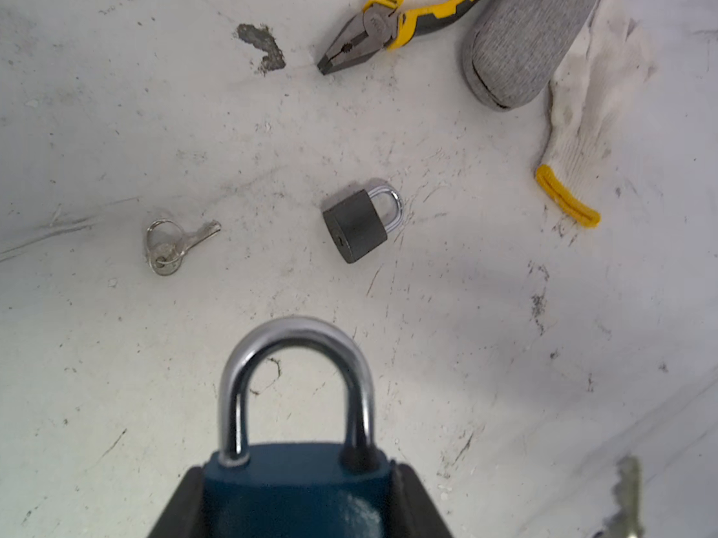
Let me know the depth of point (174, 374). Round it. 20 cm
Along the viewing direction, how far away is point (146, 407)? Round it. 19 cm
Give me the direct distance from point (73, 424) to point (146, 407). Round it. 3 cm
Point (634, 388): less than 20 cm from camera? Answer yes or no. No
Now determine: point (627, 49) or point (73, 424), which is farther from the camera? Point (627, 49)
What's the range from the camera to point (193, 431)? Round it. 21 cm
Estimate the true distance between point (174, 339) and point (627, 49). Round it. 43 cm
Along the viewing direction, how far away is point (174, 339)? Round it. 20 cm
